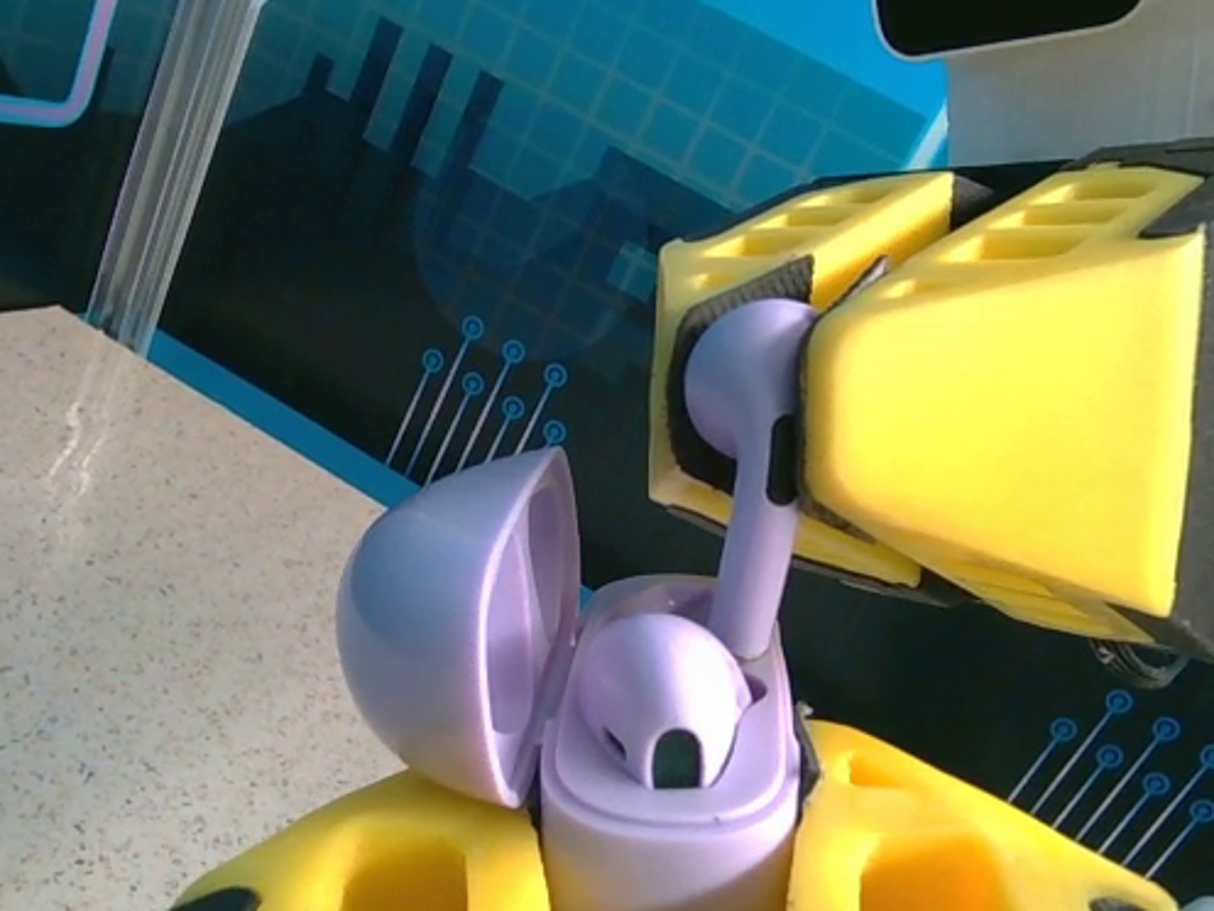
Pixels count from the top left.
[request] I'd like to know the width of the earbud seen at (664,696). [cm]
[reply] 1.4 centimetres
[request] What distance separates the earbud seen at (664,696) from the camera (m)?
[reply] 0.069 metres
